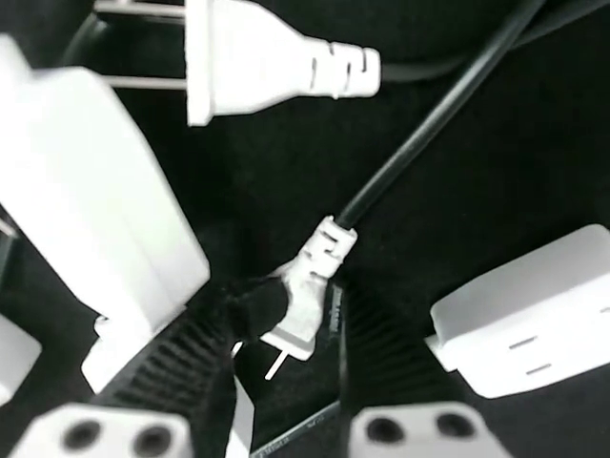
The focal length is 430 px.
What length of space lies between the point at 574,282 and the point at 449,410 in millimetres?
52

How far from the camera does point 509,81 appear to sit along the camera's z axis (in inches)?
3.61

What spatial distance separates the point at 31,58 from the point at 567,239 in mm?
131

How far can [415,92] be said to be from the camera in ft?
0.307

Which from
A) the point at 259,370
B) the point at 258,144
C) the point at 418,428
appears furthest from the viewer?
the point at 259,370

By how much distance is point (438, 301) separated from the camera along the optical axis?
0.124 meters

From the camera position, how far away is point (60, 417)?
0.248ft

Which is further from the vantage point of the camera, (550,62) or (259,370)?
(259,370)

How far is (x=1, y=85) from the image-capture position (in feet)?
0.223

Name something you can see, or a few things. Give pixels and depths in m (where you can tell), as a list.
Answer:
- socket (529, 323): 0.111 m
- black cord (429, 133)
- small white plug (307, 285): 0.115 m

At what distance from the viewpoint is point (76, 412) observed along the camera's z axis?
77 millimetres

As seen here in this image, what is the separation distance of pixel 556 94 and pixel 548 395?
0.337 feet

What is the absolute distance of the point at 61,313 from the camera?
4.86 inches

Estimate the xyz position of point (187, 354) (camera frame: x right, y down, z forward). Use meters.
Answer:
(-0.027, 0.027, 0.093)

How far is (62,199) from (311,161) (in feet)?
0.169

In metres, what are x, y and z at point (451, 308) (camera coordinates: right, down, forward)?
(0.038, 0.022, 0.121)

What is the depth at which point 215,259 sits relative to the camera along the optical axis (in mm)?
116

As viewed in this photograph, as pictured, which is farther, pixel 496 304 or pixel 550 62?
pixel 496 304
